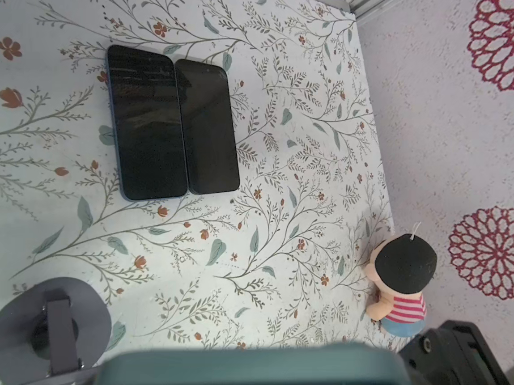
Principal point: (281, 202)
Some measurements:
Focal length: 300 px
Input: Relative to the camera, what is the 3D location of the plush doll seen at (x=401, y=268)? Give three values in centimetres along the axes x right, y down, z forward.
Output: (24.6, 10.5, 51.6)
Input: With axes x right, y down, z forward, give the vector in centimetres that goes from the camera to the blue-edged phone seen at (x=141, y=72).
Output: (-12.0, -12.7, 31.2)
